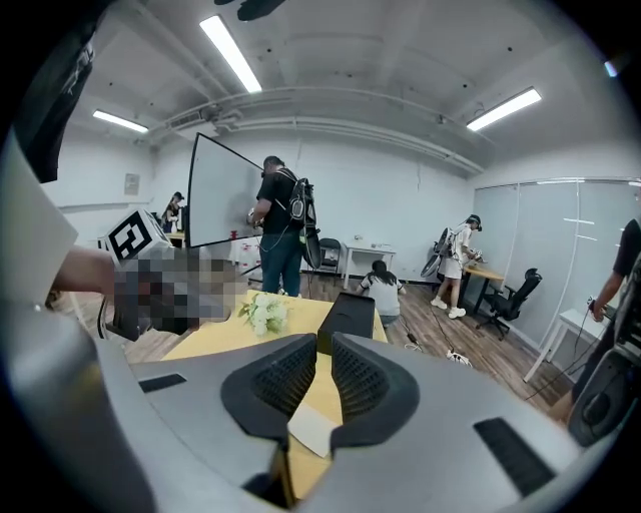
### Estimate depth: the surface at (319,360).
~1.2ft

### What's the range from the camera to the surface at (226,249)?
~10.0ft

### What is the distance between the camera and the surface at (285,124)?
~7.2ft

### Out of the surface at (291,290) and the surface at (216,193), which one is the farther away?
the surface at (291,290)

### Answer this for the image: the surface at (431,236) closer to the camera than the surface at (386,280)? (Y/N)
N

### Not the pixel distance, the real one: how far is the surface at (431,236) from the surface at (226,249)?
~15.2ft

